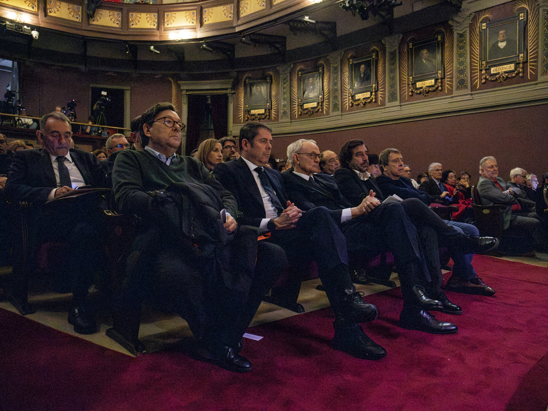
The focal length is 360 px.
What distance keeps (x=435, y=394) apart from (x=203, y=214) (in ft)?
3.50

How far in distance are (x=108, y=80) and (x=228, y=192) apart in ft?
28.4

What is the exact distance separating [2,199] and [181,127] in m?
1.39

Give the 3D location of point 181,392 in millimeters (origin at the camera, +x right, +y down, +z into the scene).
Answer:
(-318, 643, 1258)

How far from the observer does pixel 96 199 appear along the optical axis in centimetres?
202

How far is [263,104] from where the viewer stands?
852 centimetres

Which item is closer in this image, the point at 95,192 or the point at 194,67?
the point at 95,192

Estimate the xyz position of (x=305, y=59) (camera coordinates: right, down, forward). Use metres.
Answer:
(0.69, -3.20, 7.89)

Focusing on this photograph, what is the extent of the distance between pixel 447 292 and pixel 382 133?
4.74m

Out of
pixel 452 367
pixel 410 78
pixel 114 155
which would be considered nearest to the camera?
pixel 452 367

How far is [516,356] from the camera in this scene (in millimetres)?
1542

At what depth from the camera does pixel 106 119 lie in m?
9.34

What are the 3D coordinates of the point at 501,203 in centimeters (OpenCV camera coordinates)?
(255, -3, 398)

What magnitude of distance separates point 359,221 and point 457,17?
548 centimetres

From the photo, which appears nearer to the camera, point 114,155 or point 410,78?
point 114,155

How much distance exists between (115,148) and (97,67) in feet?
20.9

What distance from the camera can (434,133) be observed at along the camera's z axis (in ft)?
20.4

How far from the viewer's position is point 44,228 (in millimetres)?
2028

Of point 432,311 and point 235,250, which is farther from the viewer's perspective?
point 432,311

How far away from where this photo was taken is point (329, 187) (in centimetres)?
248

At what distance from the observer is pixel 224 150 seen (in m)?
3.59

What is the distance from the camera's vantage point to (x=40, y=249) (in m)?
1.99

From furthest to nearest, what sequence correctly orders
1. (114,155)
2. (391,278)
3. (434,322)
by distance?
(391,278)
(114,155)
(434,322)
